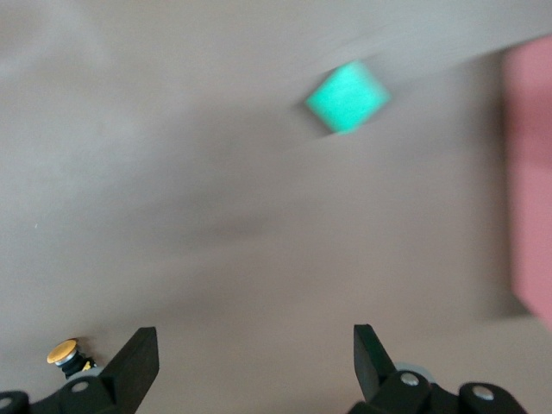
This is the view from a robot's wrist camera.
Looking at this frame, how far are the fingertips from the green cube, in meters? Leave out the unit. 0.233
